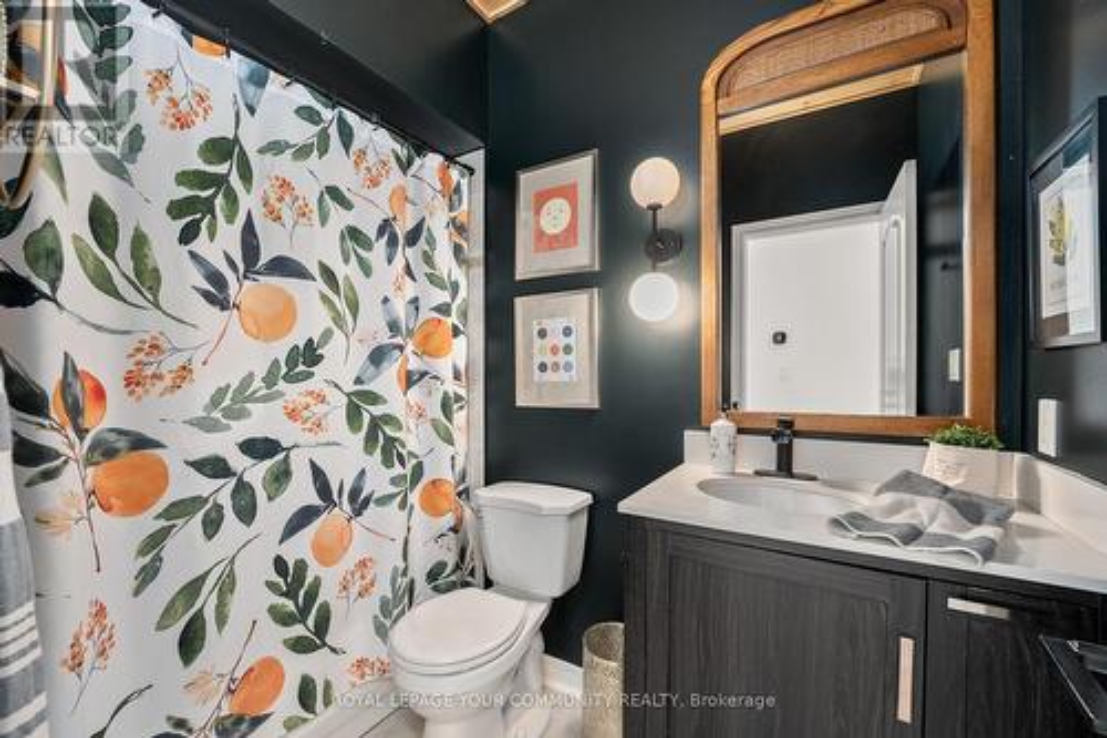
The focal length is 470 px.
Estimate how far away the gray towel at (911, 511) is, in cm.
90.3
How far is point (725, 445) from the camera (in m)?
1.387
